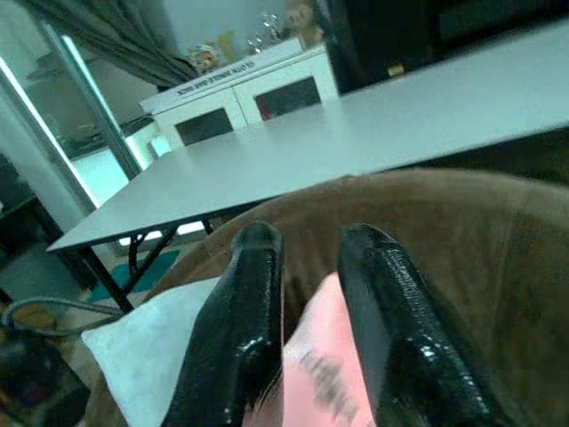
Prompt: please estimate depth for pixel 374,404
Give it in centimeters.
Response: Approximately 7.1 cm.

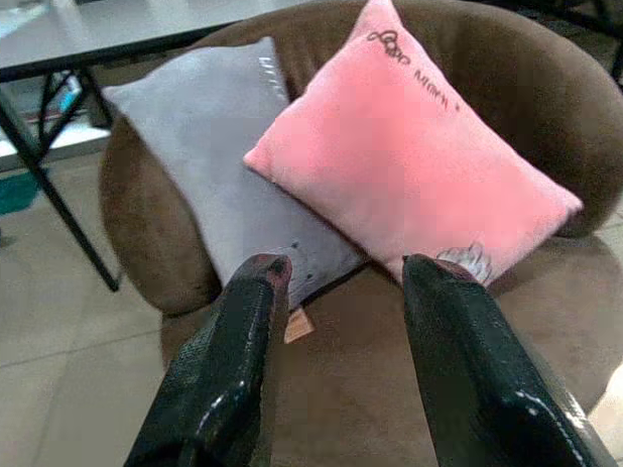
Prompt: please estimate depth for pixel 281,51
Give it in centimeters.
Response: Approximately 75.0 cm.

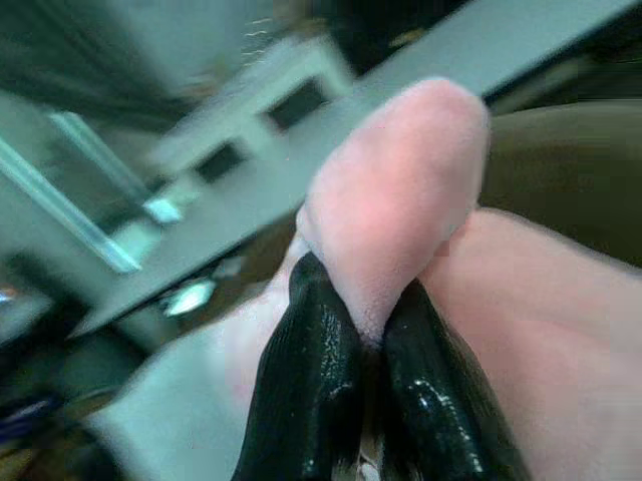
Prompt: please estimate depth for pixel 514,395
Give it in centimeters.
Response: Approximately 8.2 cm.

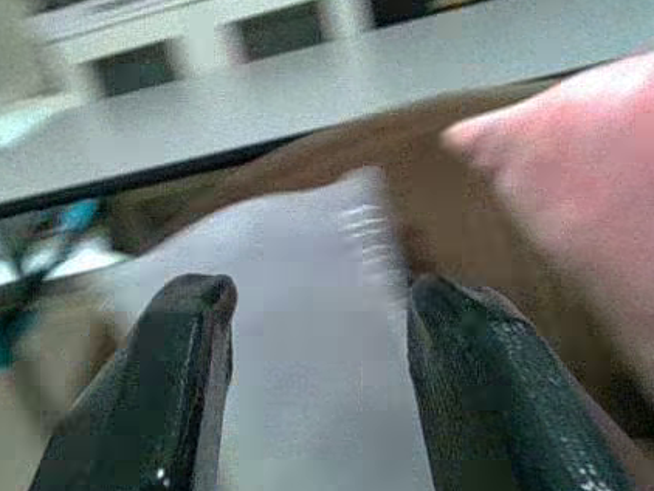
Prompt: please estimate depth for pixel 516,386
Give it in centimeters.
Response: Approximately 6.9 cm.

